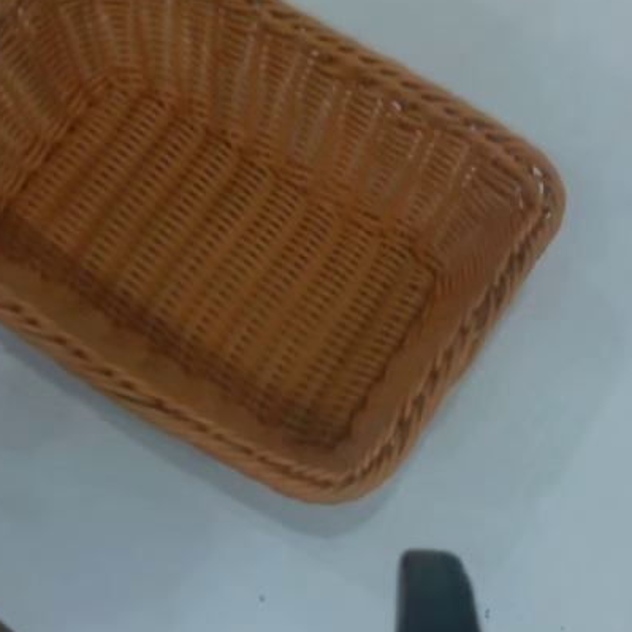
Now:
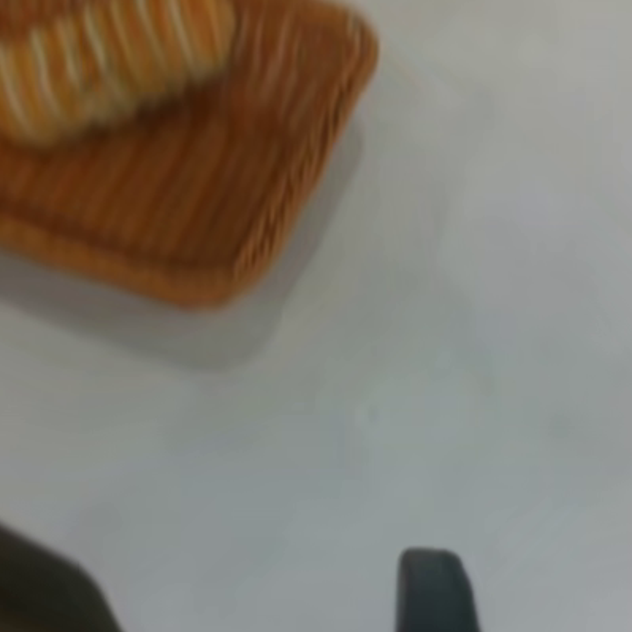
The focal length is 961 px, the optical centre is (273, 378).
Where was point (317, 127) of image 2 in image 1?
[477, 302]
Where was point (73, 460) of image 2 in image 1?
[161, 613]
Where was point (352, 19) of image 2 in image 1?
[535, 171]
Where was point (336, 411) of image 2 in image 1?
hidden
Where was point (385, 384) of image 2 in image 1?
[514, 574]
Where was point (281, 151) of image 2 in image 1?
[431, 286]
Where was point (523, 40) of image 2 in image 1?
out of view
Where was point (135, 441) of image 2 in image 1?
[229, 601]
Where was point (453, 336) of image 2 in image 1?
[600, 528]
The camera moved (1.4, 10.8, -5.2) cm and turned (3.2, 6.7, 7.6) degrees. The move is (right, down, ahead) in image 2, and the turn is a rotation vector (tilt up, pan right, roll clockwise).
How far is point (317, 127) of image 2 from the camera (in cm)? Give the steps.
Same point in image 1: (477, 302)
Lens distortion: small
Corrected for the turn = (477, 302) rotated by (-3.2, -6.7, -7.6) degrees = (354, 338)
Shift in y = 338 − 127 = 211 px
Pixels from centre = 338 − 378 = -40 px
Depth = (focal length × move down − pixels from centre × move ahead) ÷ shift = (961 × 10.8 − (-40) × (-5.2)) ÷ 211 = (10378.8 − 208) ÷ 211 = 10170.8 ÷ 211 = 48.2 cm
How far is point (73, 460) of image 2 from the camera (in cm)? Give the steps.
Same point in image 1: (161, 613)
Lens distortion: small
Corrected for the turn = (161, 613) rotated by (-3.2, -6.7, -7.6) degrees = (80, 697)
Shift in y = 697 − 460 = 237 px
Pixels from centre = 697 − 378 = 319 px
Depth = (focal length × move down − pixels from centre × move ahead) ÷ shift = (961 × 10.8 − 319 × (-5.2)) ÷ 237 = (10378.8 − (-1658.8)) ÷ 237 = 12037.6 ÷ 237 = 50.8 cm
